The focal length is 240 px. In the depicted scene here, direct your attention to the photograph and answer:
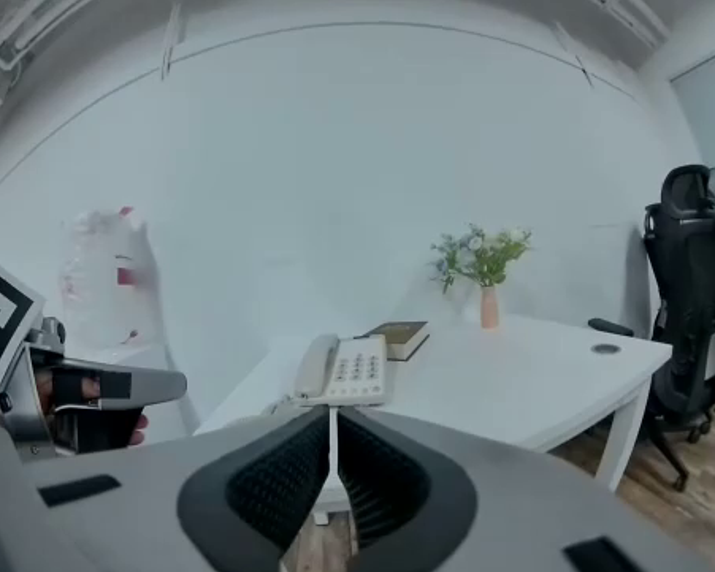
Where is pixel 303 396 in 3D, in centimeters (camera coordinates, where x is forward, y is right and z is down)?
(37.3, -8.8, 18.7)

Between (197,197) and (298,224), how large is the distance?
1.363ft

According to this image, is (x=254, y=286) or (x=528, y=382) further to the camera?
(x=254, y=286)

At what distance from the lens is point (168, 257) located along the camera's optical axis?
748 millimetres

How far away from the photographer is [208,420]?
0.34m

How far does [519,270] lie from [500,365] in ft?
1.99

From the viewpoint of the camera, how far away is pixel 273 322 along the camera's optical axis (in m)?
0.80

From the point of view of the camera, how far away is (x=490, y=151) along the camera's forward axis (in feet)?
2.92

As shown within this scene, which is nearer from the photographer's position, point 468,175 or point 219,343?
point 219,343

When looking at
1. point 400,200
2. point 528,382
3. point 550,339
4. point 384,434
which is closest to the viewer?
point 384,434

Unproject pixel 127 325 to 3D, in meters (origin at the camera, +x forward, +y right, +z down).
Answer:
(0.607, -0.790, 0.132)

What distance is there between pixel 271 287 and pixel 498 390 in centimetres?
71.1

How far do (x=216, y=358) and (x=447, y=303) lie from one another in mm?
877

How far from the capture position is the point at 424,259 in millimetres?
852

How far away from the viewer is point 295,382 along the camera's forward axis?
1.294 feet

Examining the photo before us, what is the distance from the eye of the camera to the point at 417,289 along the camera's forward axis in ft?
2.79

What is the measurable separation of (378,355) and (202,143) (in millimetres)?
1004

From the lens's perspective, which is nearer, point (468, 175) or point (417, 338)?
point (417, 338)

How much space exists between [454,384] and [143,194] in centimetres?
123.3

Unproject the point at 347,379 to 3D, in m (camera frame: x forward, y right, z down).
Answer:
(0.412, -0.015, 0.168)

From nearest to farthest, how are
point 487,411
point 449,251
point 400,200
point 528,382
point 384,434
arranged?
point 384,434 → point 487,411 → point 528,382 → point 449,251 → point 400,200

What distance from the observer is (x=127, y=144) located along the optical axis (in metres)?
0.71

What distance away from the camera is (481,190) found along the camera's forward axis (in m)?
0.88
